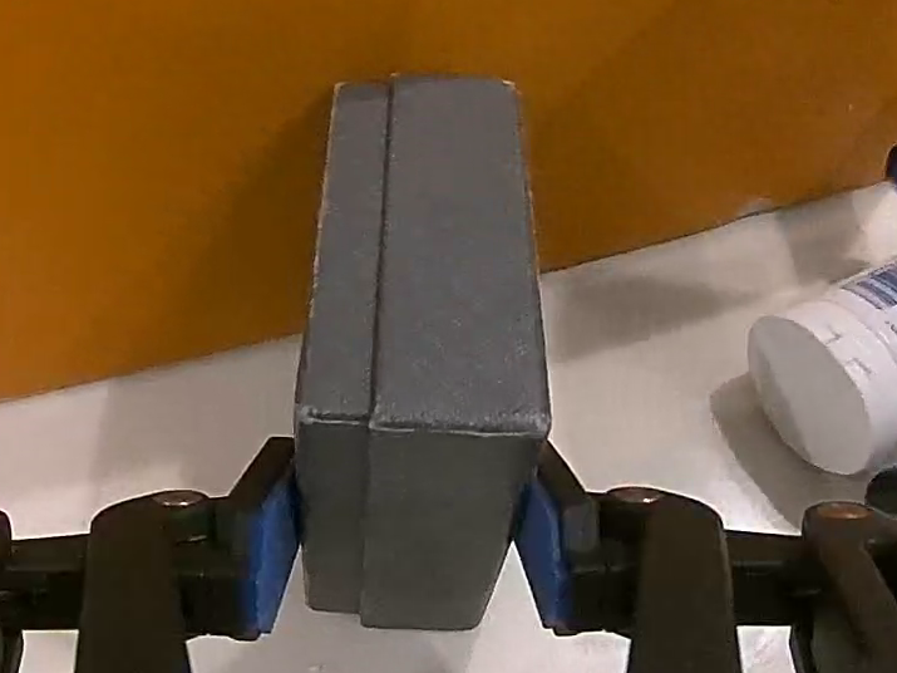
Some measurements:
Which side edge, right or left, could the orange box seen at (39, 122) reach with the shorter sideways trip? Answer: left
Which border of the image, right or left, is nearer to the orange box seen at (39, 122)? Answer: left
